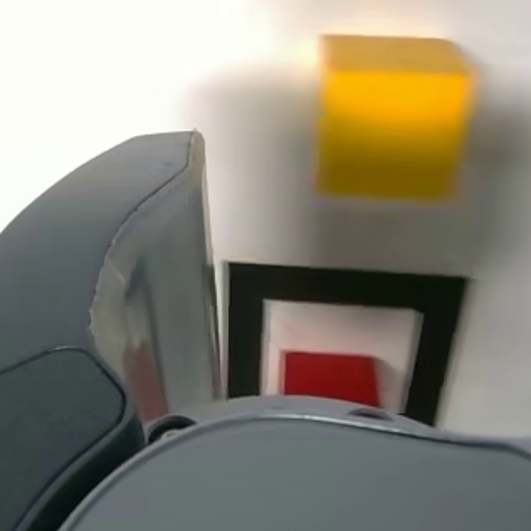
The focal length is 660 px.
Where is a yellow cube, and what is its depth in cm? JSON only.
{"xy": [397, 96], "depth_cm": 18.5}
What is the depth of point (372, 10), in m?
0.213
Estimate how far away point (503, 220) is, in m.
0.243
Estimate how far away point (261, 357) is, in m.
0.289
